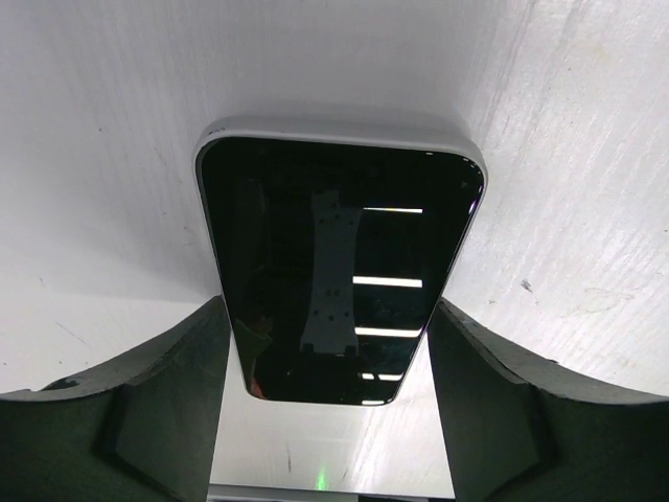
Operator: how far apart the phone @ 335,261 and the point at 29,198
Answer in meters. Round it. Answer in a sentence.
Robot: My estimate is 0.09m.
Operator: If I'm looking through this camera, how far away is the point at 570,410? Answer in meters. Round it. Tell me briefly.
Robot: 0.06m from the camera.
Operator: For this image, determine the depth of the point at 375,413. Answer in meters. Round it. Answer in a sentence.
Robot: The point at 375,413 sits about 0.22m away.
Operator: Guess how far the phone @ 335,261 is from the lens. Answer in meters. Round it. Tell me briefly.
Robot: 0.12m.
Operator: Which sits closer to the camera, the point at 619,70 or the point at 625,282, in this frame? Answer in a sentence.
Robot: It looks like the point at 619,70 is nearer.
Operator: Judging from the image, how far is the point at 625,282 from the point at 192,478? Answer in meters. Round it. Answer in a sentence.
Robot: That's roughly 0.14m.
